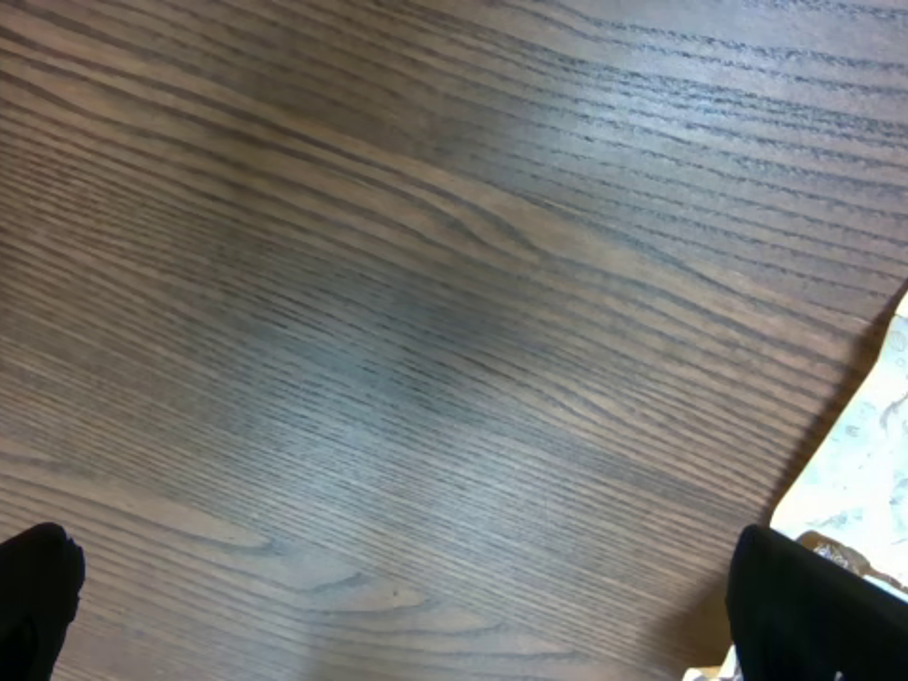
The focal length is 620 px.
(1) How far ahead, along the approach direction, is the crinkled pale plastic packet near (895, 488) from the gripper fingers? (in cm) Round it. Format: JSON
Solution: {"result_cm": 8}
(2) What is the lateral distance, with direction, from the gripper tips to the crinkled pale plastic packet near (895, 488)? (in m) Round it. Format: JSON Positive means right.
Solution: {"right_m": 0.16}
